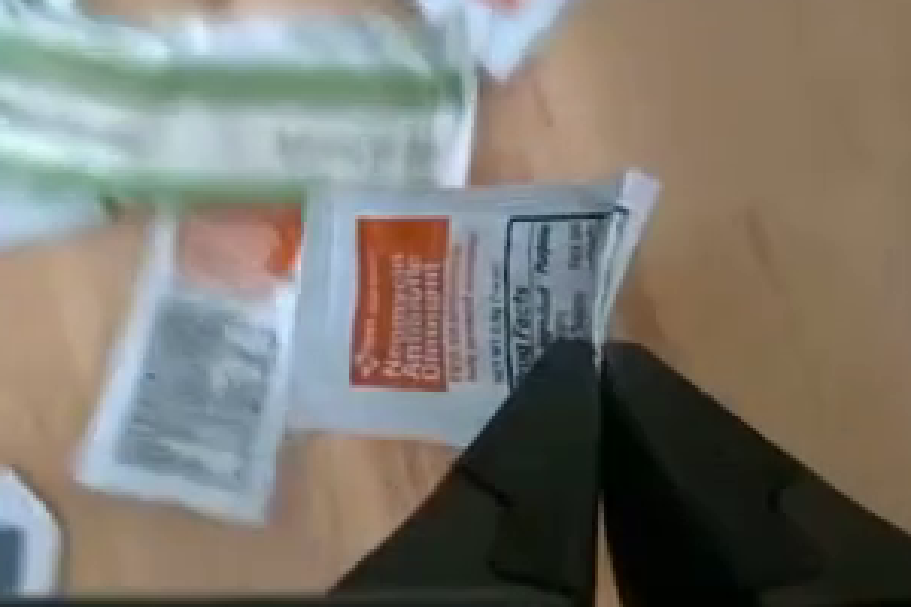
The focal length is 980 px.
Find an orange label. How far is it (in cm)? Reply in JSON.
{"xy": [405, 241], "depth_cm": 15.4}
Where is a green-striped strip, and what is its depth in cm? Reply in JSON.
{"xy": [13, 56], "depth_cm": 15.8}
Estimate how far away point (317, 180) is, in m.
0.157
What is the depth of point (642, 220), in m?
0.151
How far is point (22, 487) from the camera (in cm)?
15.7
